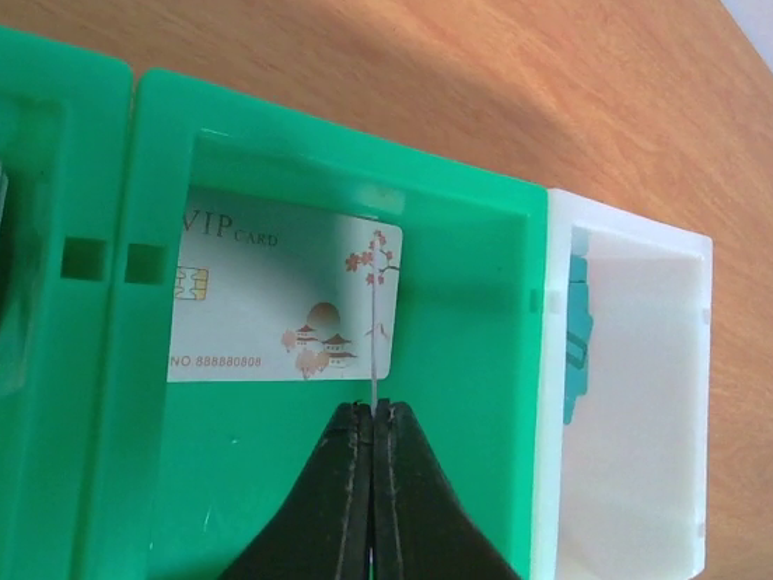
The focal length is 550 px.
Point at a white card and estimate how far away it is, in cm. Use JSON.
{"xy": [276, 275], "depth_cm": 16.7}
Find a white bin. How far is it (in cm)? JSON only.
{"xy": [621, 474], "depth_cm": 24.9}
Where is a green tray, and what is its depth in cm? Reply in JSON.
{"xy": [104, 471], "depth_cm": 8.9}
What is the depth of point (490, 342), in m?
0.17
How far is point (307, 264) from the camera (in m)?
0.17
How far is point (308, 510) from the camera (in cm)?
6.0
